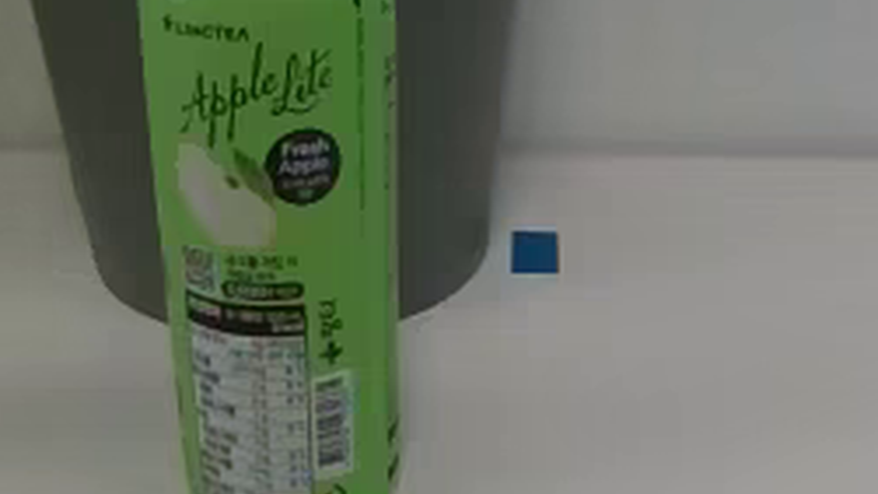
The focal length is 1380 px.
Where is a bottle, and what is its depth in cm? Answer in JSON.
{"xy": [267, 33], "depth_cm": 31.1}
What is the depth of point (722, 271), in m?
0.540
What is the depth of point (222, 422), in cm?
37.3
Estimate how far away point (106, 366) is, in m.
0.475
